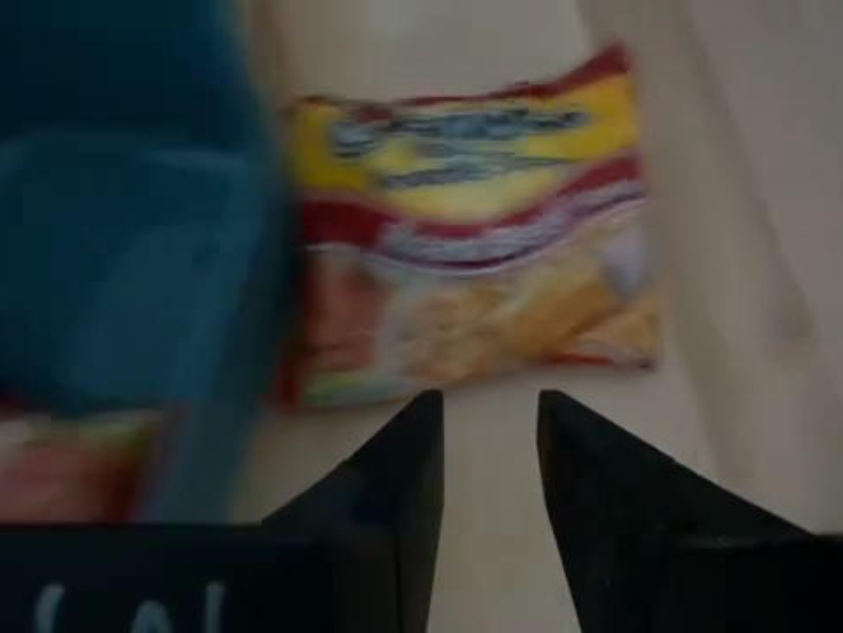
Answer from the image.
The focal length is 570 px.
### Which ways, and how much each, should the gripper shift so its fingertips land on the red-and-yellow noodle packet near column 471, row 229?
Should be 2 mm to the left, 16 mm up and 112 mm forward.

